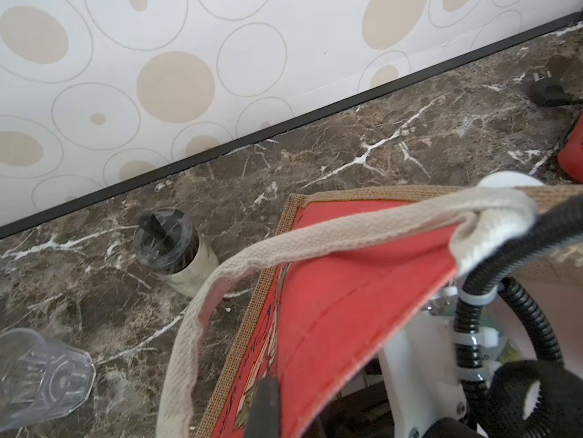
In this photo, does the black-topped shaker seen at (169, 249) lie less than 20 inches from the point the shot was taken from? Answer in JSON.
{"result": true}
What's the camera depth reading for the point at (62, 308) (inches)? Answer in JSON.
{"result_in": 16.1}
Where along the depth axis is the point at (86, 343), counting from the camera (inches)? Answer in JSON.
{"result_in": 15.3}
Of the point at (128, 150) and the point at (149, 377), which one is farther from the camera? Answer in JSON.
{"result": "point at (128, 150)"}
